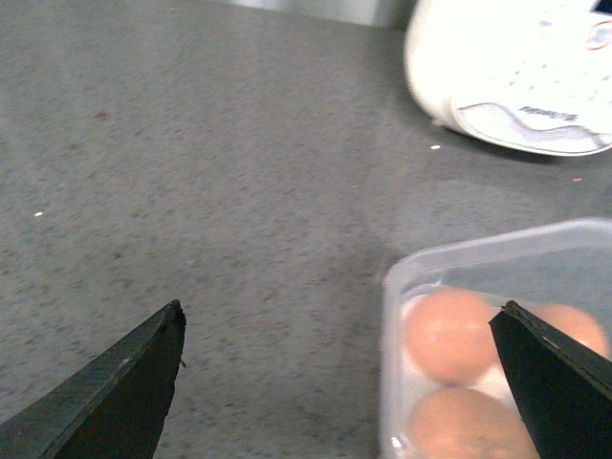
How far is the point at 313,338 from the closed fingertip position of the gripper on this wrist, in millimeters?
109

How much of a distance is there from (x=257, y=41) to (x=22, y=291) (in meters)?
0.37

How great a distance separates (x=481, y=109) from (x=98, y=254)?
0.29 metres

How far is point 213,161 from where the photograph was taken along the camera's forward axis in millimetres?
297

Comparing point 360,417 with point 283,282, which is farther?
point 283,282

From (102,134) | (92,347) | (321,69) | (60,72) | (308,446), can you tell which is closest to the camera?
(308,446)

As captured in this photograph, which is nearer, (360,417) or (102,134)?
(360,417)

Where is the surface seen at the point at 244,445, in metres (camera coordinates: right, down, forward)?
(-0.027, 0.093, 0.168)

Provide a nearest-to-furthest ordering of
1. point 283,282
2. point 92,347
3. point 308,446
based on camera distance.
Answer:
point 308,446 < point 92,347 < point 283,282

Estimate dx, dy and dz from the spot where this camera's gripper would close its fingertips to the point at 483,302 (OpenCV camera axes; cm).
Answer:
(6.6, 0.7, 5.8)

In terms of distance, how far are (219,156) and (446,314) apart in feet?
0.70

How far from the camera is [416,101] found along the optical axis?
39.0cm

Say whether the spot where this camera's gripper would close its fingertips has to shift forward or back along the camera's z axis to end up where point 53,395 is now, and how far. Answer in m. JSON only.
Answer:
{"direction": "back", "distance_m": 0.036}

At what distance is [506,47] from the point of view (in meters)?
0.26

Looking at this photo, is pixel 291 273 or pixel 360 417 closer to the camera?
pixel 360 417

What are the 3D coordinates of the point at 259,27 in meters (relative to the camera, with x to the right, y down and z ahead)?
(-0.058, -0.264, 0.481)

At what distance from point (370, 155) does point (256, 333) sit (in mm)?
186

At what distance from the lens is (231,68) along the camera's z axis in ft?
1.32

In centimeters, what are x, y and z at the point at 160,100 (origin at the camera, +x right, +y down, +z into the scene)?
(-13.3, -12.3, 34.6)

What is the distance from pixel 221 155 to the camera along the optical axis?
0.30 meters

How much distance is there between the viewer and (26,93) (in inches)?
13.12

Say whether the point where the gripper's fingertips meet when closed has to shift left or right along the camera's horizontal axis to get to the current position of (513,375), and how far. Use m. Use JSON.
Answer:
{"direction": "right", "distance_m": 0.042}

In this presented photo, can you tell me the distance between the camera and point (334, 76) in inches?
16.19

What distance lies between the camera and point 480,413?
0.430 feet

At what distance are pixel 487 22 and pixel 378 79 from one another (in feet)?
0.56

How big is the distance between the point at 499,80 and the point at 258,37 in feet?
0.98

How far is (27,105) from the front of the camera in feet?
1.05
